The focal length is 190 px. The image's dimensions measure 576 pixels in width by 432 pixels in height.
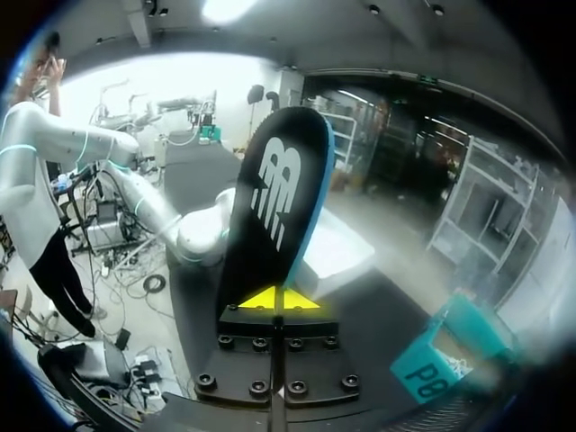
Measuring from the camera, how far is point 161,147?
10.188 ft

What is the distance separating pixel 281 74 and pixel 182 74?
2491 millimetres

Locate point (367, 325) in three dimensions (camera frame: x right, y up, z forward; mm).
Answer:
(249, -316, 449)

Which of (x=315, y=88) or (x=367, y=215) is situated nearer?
(x=367, y=215)

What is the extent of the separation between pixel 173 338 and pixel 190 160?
1.440 metres

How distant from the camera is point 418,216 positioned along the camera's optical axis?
3.141m

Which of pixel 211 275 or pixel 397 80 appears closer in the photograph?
pixel 211 275

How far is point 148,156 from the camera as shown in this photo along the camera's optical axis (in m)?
3.259

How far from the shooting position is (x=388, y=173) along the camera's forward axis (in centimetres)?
430.3

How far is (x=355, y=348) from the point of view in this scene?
0.384 meters

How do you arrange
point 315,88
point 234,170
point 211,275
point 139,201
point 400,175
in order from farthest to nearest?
1. point 315,88
2. point 400,175
3. point 234,170
4. point 211,275
5. point 139,201

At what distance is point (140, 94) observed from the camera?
250.1cm

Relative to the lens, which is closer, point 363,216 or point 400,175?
point 363,216

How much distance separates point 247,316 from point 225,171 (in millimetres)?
1400

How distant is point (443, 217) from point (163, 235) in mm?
2973

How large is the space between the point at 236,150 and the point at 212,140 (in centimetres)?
225.9

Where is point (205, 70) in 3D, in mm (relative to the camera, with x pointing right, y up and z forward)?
(-1693, 3244, 3029)

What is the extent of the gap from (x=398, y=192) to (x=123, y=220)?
5192mm

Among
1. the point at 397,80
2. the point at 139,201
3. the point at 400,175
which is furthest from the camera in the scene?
the point at 400,175

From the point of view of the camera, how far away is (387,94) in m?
3.312

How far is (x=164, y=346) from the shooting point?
2.637ft

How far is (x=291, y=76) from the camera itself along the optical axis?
4.099 metres

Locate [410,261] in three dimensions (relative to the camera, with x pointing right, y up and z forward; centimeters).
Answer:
(160.9, -55.4, 193.7)
